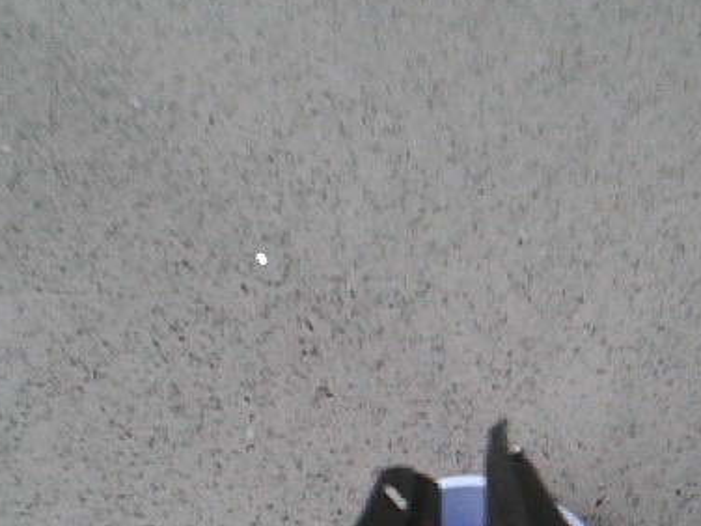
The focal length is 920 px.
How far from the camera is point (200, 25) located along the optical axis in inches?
19.74

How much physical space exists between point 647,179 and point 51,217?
27.8 cm

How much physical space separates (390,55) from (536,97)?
7.9cm

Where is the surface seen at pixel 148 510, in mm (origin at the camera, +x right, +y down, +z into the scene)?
(-78, 97, 369)

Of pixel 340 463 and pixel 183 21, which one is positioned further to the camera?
pixel 183 21

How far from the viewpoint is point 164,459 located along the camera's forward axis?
378 mm

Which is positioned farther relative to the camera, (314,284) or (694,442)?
(314,284)

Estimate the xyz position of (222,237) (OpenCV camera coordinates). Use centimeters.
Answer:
(-5.8, -1.1, 42.9)

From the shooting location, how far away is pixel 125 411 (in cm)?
39.2

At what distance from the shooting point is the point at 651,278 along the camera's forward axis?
0.380 m

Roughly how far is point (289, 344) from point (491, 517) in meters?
0.299

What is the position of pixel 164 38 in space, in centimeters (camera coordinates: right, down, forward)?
(-9.7, -11.8, 50.1)

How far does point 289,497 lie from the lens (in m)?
0.360

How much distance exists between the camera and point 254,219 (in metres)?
0.431

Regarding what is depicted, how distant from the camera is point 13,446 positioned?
393mm

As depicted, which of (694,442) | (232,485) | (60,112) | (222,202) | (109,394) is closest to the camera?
(694,442)

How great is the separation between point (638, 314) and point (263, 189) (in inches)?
7.16

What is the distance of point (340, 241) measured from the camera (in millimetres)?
417

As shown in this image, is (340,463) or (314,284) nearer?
(340,463)

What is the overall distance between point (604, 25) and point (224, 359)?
0.816 feet

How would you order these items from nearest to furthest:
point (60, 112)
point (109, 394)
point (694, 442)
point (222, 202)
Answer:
point (694, 442), point (109, 394), point (222, 202), point (60, 112)

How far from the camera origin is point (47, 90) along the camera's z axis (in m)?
0.494
